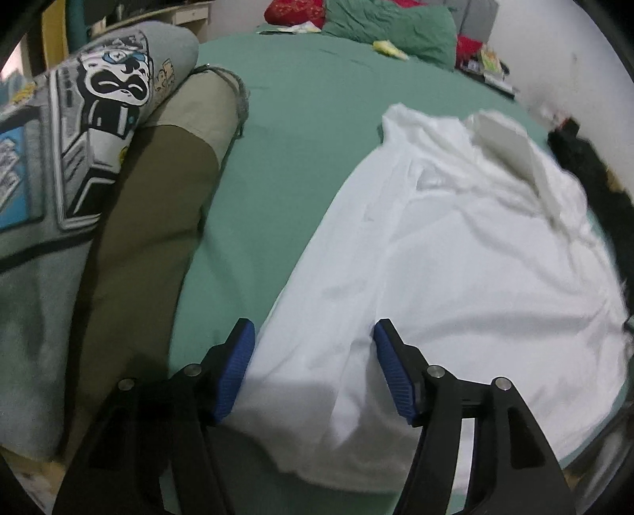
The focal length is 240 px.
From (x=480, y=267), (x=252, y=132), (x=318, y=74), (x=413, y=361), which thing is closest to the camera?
(x=413, y=361)

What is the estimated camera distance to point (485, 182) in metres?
0.201

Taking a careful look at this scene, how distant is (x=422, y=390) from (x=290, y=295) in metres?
0.079

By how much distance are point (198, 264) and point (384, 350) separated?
108mm

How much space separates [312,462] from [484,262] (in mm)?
163

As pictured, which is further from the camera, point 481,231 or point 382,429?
point 481,231

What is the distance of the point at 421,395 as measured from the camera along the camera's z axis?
0.064 metres

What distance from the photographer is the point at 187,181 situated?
4.38 inches

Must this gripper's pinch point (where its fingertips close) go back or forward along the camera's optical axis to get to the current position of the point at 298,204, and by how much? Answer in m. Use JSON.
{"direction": "forward", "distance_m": 0.029}

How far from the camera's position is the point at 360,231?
150mm

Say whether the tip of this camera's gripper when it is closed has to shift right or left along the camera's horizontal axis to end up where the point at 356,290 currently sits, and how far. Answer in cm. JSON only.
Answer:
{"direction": "right", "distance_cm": 2.3}

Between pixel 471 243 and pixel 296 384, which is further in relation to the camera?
pixel 471 243

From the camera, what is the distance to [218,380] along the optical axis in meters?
0.069

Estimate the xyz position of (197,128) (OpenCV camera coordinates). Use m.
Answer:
(-0.068, -0.076, 0.116)

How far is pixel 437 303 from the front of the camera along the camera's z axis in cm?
12.7

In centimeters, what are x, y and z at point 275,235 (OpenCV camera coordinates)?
(-2.3, -1.4, 14.4)

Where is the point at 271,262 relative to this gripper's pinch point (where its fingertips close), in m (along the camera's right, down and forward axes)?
(-0.023, -0.033, 0.003)

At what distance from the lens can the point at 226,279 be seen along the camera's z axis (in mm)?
126

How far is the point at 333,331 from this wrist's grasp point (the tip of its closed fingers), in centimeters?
1.7

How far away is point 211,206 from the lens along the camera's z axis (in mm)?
150

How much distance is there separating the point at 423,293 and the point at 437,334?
26 millimetres

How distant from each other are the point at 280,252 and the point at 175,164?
0.077m

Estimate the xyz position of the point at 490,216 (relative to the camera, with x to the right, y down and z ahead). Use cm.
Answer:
(15.5, -3.8, 17.1)

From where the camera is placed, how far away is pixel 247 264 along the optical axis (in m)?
0.132

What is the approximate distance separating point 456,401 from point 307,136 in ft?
0.733

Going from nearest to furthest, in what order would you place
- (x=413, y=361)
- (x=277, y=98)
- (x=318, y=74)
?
(x=413, y=361), (x=277, y=98), (x=318, y=74)

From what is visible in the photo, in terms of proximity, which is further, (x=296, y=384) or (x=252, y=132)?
(x=252, y=132)
